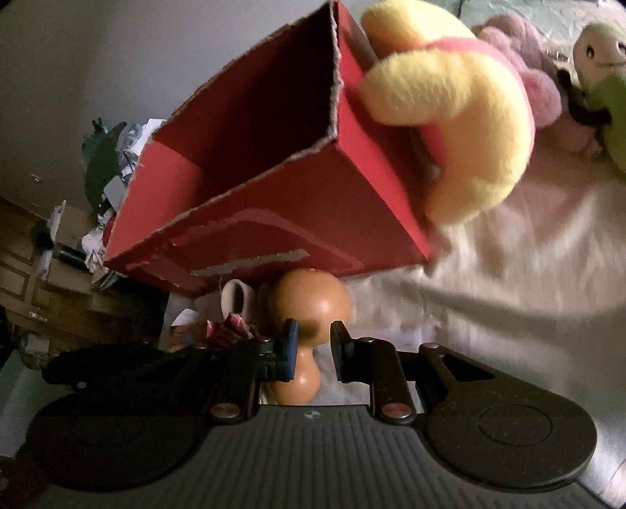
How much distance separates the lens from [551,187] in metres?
0.156

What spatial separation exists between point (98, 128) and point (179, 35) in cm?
50.9

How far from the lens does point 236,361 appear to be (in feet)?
0.257

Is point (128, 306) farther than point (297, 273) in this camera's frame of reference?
Yes

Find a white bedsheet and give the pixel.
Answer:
[509, 282]

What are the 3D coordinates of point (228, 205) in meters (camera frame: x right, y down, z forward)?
(-0.044, -0.026, 0.149)

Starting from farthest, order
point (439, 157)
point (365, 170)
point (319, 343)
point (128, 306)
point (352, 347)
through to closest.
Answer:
point (128, 306) → point (319, 343) → point (439, 157) → point (365, 170) → point (352, 347)

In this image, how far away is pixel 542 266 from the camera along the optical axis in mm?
148

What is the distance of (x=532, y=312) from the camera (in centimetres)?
14.2

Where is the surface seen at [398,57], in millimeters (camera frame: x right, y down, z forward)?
(38, -86, 103)

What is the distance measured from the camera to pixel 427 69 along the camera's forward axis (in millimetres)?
99

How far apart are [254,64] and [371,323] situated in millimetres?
269

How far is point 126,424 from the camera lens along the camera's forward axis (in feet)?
0.150

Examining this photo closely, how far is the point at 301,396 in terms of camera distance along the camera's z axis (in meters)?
0.190

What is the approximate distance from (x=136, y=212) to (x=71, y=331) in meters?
2.320

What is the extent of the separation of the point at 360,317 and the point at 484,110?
0.539ft

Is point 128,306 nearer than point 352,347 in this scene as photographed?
No

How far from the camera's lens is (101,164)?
2.093ft
